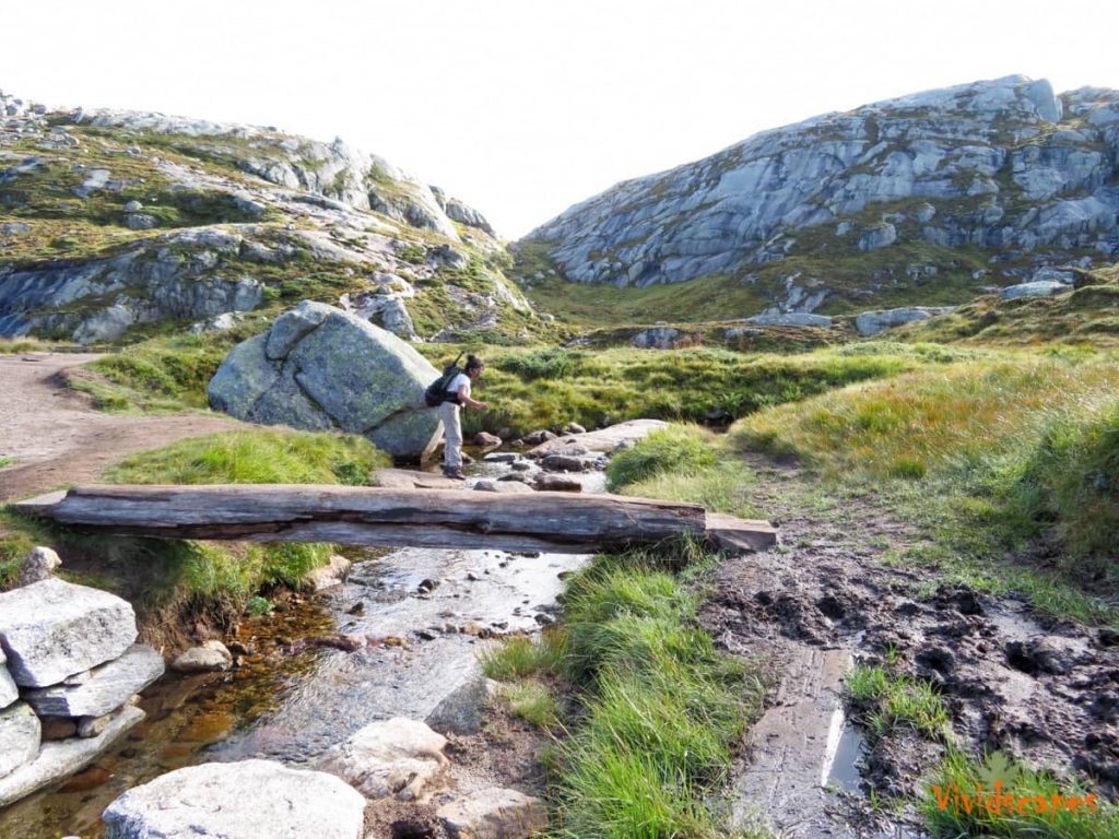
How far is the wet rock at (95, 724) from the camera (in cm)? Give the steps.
Opposite edges: (77, 725), (112, 719)
Actual size ≈ 32.3 cm
Apparent size = √((112 − 77)² + (725 − 719)²) = 36 px
Focal length ≈ 610 px
Depth = focal length × actual size ÷ apparent size = 610 × 32.3 ÷ 36 = 547.3 cm
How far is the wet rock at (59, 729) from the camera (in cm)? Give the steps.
Opposite edges: (41, 729), (77, 729)
Actual size ≈ 32.1 cm
Apparent size = 77 − 41 = 36 px
Depth = focal length × actual size ÷ apparent size = 610 × 32.1 ÷ 36 = 543.9 cm
